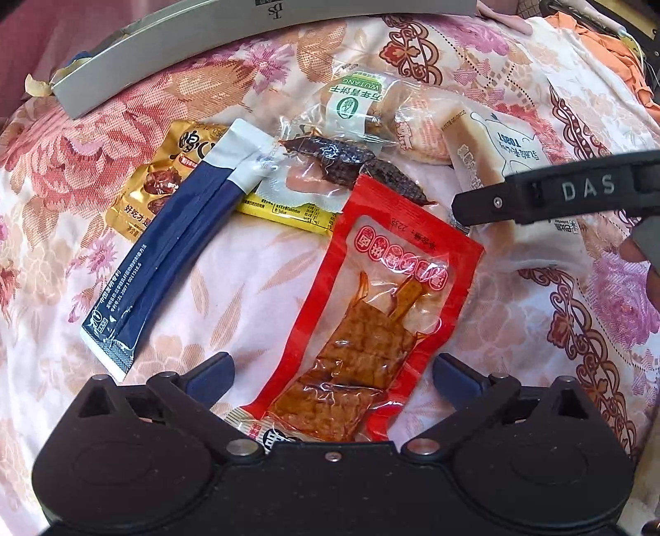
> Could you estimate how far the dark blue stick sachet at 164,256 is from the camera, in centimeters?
The camera is 15.4 cm from the dark blue stick sachet at 164,256.
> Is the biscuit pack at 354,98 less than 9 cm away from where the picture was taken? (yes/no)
no
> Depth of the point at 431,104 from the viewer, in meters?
Its depth is about 0.187 m.
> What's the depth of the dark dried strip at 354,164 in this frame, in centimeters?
15.5 cm.
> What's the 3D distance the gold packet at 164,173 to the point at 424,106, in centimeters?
About 18.2 cm.
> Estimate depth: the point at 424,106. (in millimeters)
Its depth is about 185 mm.
